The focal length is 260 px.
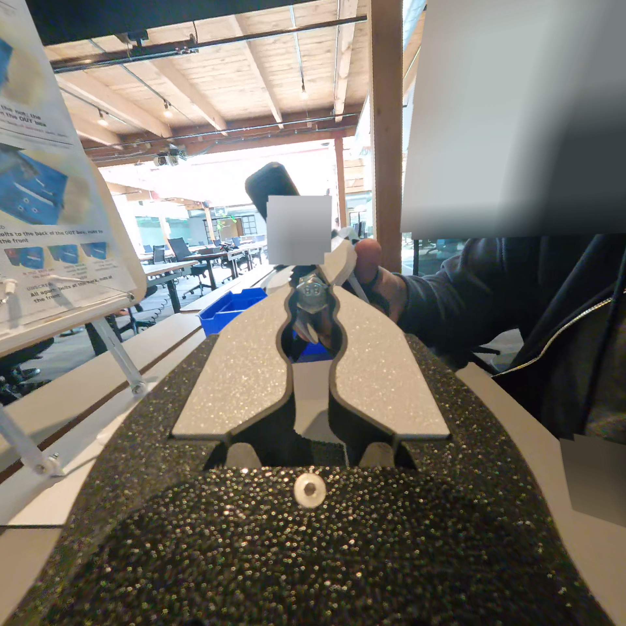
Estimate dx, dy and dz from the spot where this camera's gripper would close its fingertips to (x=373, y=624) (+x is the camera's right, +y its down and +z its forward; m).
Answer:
(0.009, 0.054, -0.107)

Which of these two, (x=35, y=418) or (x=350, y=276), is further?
(x=35, y=418)

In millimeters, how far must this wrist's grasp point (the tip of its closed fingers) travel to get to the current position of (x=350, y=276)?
46

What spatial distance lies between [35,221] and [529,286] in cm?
60.4

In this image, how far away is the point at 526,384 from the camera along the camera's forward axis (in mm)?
336

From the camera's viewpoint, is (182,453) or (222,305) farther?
(222,305)

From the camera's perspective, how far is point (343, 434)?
7.3 centimetres

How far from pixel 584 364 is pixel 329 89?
6.171m

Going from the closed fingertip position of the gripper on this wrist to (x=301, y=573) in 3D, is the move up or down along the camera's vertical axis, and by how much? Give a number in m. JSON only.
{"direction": "down", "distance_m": 0.051}

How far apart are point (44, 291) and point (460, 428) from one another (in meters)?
0.407

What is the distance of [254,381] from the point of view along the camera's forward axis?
0.247 ft

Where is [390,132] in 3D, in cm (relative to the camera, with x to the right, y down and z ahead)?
(49.5, -115.2, 168.0)

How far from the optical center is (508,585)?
1.52 inches

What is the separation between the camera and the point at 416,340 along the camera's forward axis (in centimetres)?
9.1

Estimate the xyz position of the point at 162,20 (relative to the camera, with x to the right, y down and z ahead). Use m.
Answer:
(-0.996, -1.930, 1.734)

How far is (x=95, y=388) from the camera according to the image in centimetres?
45.6

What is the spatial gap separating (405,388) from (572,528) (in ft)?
0.804

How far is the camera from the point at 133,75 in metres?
3.783

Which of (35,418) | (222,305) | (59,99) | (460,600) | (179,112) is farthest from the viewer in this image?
(179,112)

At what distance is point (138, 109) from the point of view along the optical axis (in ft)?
15.441

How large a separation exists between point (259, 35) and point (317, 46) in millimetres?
1389

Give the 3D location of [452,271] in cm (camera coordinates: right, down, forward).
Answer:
(21.6, -6.4, 40.8)

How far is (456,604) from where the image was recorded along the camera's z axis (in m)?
0.037

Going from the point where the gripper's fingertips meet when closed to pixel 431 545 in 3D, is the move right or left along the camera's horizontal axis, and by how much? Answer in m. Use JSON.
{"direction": "right", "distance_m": 0.020}

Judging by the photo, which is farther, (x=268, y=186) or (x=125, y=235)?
(x=125, y=235)

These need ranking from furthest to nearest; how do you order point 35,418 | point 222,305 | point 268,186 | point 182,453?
point 222,305, point 35,418, point 268,186, point 182,453

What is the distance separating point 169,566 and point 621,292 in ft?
1.179
